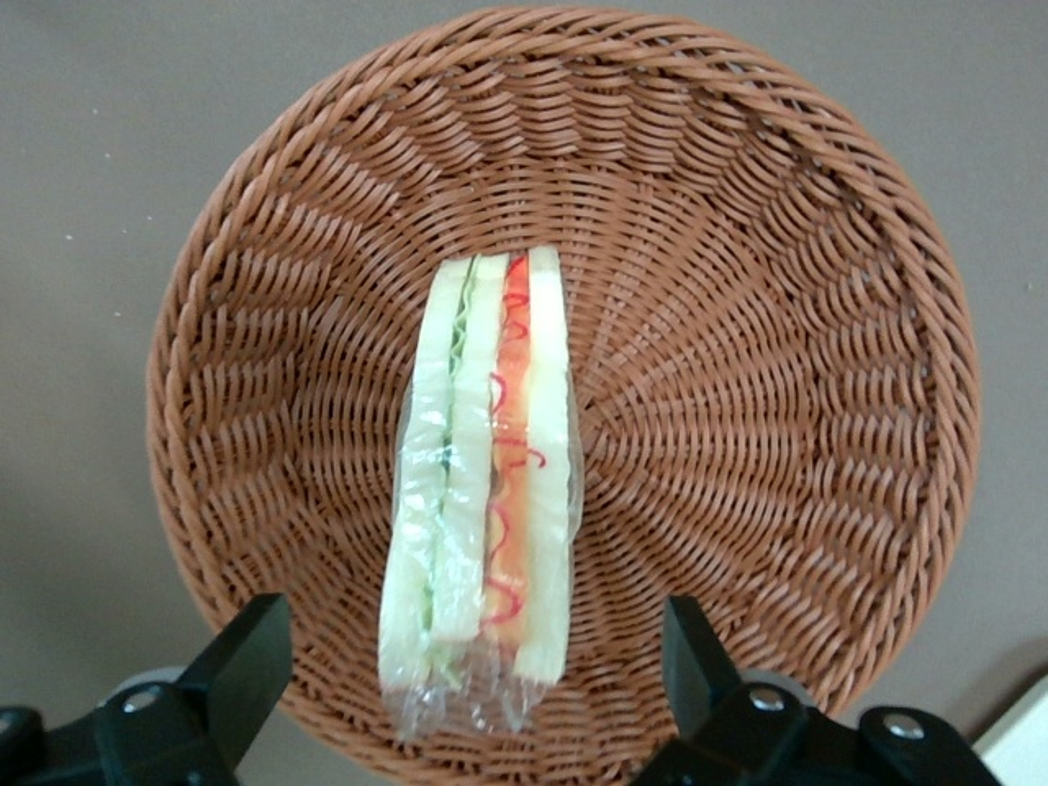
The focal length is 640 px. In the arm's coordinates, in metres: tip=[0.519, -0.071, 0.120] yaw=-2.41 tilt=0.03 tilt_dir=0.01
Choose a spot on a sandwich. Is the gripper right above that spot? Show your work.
Sandwich: pixel (483, 492)
Going straight down, the gripper lands at: (481, 604)
Offset right in the image ≈ -0.001 m
Offset up in the image ≈ 0.023 m
Image right, in the arm's axes = (cos(yaw), sin(yaw)) = (cos(-2.41), sin(-2.41)) = (-0.744, -0.668)
Image up, in the arm's axes = (-sin(yaw), cos(yaw)) = (0.668, -0.744)
Move = offset right × image right + offset up × image up = -0.001 × (-0.744, -0.668) + 0.023 × (0.668, -0.744) = (0.016, -0.016) m
New position = tip + move = (0.519, -0.071) + (0.016, -0.016) = (0.535, -0.087) m
Length of the move = √(0.016² + (-0.016)²) = 0.023 m
Lined up (within 0.02 m)? 0.023 ≥ 0.02, so no
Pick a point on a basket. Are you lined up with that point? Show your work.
Basket: pixel (786, 328)
Going straight down, the gripper lands at: (481, 604)
Offset right in the image ≈ 0.116 m
Offset up in the image ≈ 0.066 m
Image right, in the arm's axes = (cos(yaw), sin(yaw)) = (cos(-2.41), sin(-2.41)) = (-0.744, -0.668)
Image up, in the arm's axes = (-sin(yaw), cos(yaw)) = (0.668, -0.744)
Move = offset right × image right + offset up × image up = 0.116 × (-0.744, -0.668) + 0.066 × (0.668, -0.744) = (-0.042, -0.127) m
New position = tip + move = (0.519, -0.071) + (-0.042, -0.127) = (0.477, -0.198) m
Length of the move = √((-0.042)² + (-0.127)²) = 0.134 m
Lined up (within 0.02 m)? 0.134 ≥ 0.02, so no
